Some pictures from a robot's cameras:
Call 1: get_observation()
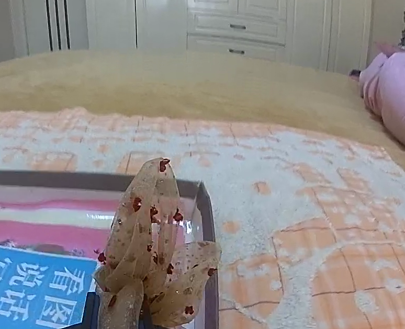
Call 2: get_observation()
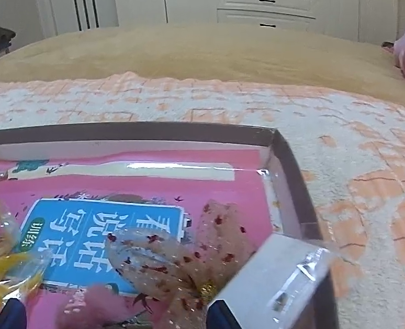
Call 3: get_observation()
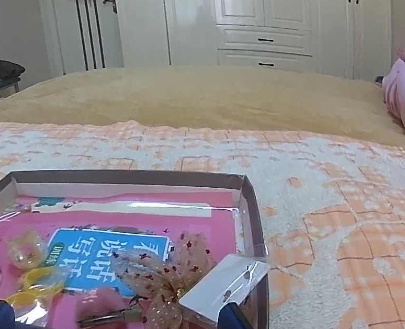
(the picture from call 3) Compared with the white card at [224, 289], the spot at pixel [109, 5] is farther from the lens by 2655 mm.
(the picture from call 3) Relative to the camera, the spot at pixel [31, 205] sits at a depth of 362 mm.
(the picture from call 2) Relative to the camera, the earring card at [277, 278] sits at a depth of 147 mm.
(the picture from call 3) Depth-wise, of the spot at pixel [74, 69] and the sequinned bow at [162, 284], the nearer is the sequinned bow at [162, 284].
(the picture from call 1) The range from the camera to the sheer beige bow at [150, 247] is 120 mm.
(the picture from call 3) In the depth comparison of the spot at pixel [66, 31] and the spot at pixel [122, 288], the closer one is the spot at pixel [122, 288].
